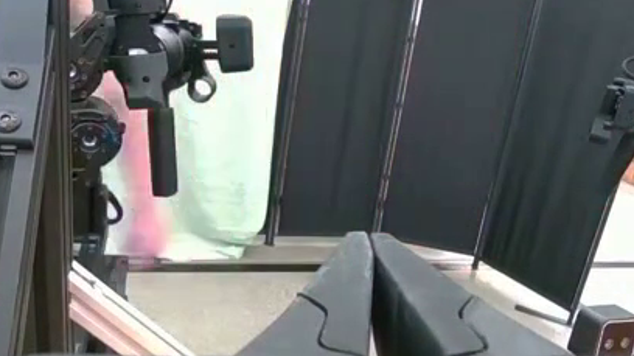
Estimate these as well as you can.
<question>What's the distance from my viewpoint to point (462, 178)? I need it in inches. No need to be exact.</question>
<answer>102</answer>
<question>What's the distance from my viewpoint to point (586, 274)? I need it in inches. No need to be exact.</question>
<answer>87</answer>
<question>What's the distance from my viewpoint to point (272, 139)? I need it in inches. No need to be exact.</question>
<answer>91</answer>
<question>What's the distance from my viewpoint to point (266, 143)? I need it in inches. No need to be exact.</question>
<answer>90</answer>
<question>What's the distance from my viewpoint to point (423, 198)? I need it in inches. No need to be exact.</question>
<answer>102</answer>
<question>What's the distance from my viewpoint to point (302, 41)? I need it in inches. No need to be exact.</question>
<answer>88</answer>
